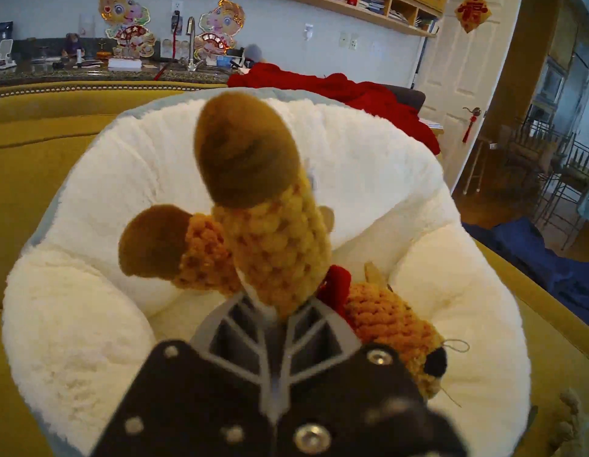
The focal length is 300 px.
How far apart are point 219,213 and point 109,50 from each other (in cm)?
192.9

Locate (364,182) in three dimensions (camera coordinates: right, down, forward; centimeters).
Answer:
(8.2, -5.2, 34.0)

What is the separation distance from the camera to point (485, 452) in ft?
0.551

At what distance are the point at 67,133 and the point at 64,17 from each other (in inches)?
58.27

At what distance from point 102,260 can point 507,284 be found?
3.043ft

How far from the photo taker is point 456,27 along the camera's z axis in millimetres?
2124

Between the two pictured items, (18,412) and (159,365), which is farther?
(18,412)

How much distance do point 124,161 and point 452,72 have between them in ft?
9.100

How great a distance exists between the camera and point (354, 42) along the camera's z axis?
2115mm

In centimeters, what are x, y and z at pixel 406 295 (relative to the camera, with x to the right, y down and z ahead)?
(13.6, 8.3, 36.1)

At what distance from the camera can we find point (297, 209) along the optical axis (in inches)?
3.42

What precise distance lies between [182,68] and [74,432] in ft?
5.241

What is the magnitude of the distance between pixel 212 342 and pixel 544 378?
2.034ft

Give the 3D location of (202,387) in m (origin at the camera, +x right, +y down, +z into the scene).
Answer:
(-0.021, 0.038, 0.067)

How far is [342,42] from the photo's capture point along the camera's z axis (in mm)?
2071

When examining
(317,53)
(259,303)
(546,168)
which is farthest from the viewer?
(546,168)

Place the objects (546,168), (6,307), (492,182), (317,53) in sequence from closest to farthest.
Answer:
(6,307) → (317,53) → (546,168) → (492,182)

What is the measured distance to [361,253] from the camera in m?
0.415

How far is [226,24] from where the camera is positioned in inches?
64.75

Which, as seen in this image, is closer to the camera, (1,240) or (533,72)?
(1,240)

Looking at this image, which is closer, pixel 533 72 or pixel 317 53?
pixel 317 53

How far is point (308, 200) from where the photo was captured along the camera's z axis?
0.303 feet

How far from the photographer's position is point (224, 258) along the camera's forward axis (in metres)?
0.105
